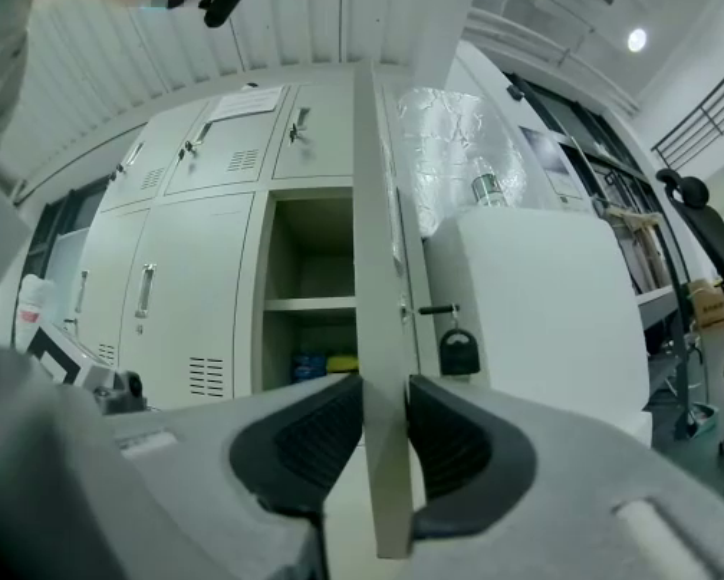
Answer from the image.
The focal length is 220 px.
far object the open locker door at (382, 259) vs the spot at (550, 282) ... The spot at (550, 282).
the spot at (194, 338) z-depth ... 32.8cm.
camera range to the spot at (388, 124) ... 45.8cm.
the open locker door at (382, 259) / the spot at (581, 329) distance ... 41.5cm.
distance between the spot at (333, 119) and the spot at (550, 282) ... 61.1cm.
